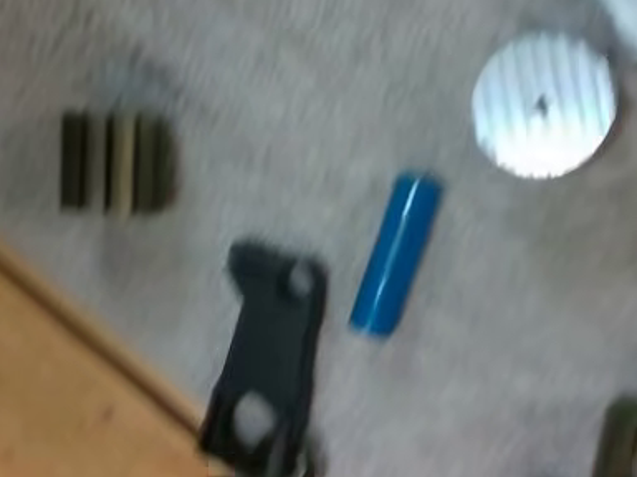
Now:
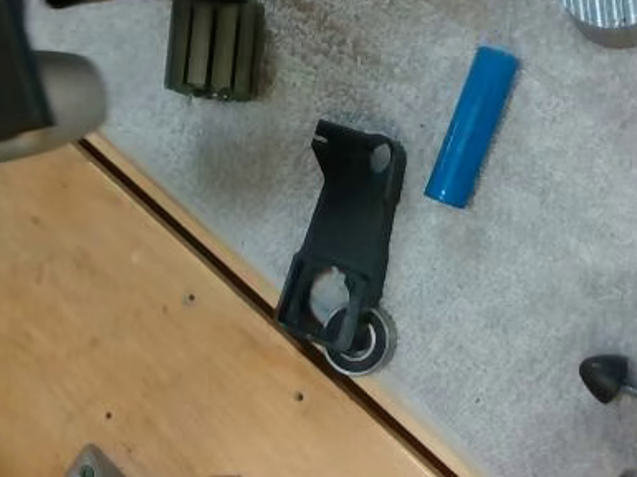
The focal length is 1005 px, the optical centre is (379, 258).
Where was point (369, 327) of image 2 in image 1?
[298, 456]
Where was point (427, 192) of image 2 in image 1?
[352, 318]
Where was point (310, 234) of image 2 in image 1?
[230, 360]
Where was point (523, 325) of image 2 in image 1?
[455, 454]
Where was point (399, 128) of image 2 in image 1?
[318, 247]
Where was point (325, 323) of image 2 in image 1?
[251, 450]
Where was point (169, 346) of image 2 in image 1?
[90, 462]
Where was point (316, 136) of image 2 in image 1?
[231, 259]
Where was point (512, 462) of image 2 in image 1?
out of view
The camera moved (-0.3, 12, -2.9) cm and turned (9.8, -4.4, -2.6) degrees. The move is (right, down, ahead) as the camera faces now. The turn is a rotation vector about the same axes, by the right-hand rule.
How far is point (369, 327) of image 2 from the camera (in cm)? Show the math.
Same point in image 1: (298, 456)
Lens distortion: small
With the camera's turn undone = (298, 456) rotated by (-9.8, 4.4, 2.6) degrees = (360, 639)
Disparity in y = 639 - 327 = 312 px
Pixels from centre = 639 - 258 = 381 px
Depth = (focal length * move down - pixels from centre * move ahead) / disparity = (1005 * 12 - 381 * (-2.9)) / 312 = (12060 - (-1104.9)) / 312 = 13164.9 / 312 = 42.2 cm
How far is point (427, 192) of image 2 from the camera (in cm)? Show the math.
Same point in image 1: (352, 318)
Lens distortion: small
With the camera's turn undone = (352, 318) rotated by (-9.8, 4.4, 2.6) degrees = (423, 495)
Disparity in y = 495 - 192 = 303 px
Pixels from centre = 495 - 258 = 237 px
Depth = (focal length * move down - pixels from centre * move ahead) / disparity = (1005 * 12 - 237 * (-2.9)) / 303 = (12060 - (-687.3)) / 303 = 12747.3 / 303 = 42.1 cm
